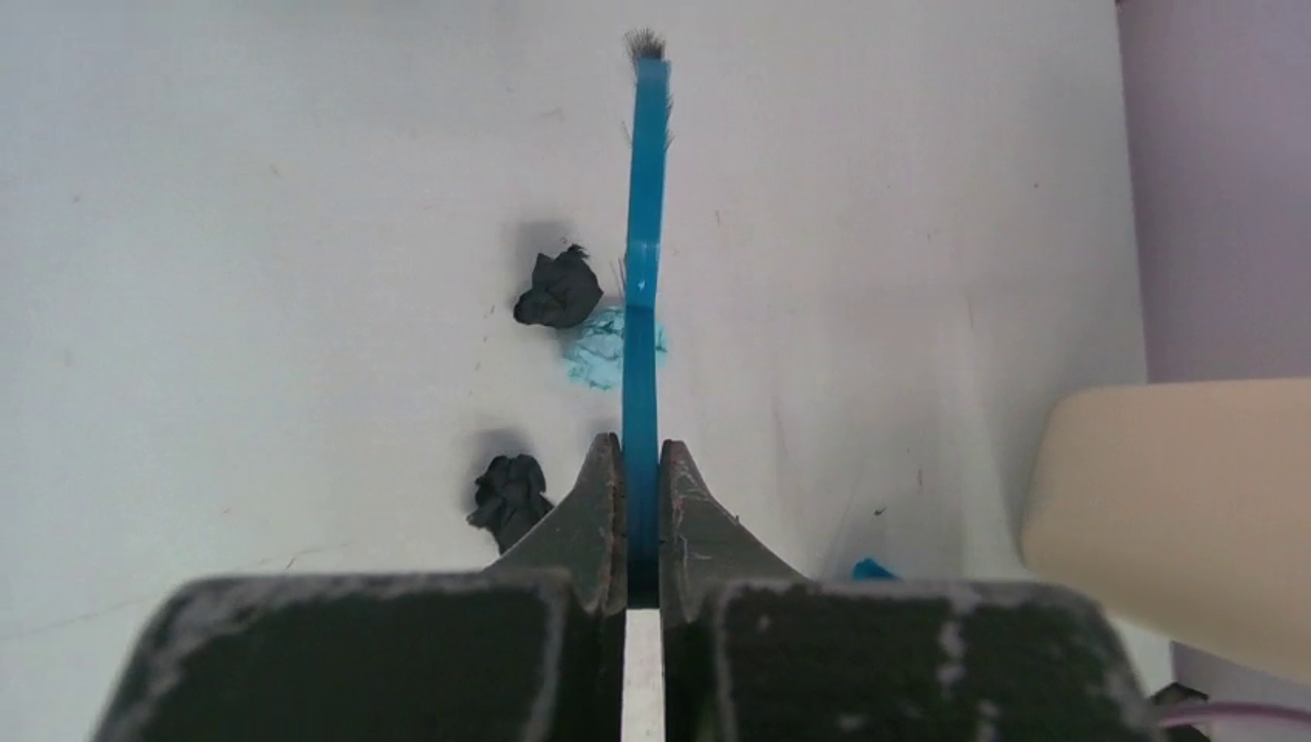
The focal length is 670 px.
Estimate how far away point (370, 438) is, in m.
0.327
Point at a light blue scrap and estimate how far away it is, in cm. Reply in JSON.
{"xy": [594, 354], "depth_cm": 37.3}
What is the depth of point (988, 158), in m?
0.539
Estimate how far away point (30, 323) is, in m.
0.269
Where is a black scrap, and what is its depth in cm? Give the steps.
Pixel: (561, 297)
Edges: (547, 326), (582, 248)
Apparent size = sqrt((582 - 547)**2 + (326 - 248)**2) = 85 px
Real size ~ 4.6 cm
Depth = focal length * real size / apparent size = 670 * 4.6 / 85 = 36.3 cm
